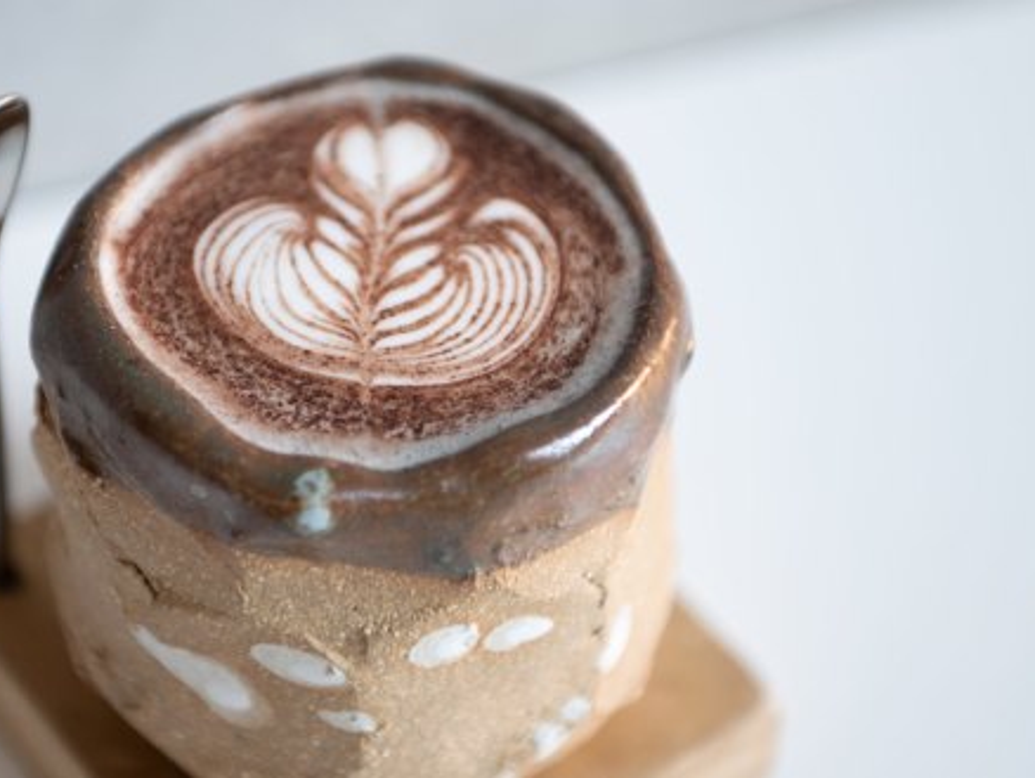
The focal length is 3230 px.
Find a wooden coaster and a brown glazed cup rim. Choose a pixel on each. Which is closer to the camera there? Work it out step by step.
Wooden coaster: at (100, 743), depth ≈ 51.4 cm
Brown glazed cup rim: at (360, 500), depth ≈ 44.2 cm
Compare the depths: 44.2 < 51.4
Closer: brown glazed cup rim
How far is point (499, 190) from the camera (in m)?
0.493
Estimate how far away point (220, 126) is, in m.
0.496
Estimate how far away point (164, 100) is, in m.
0.636
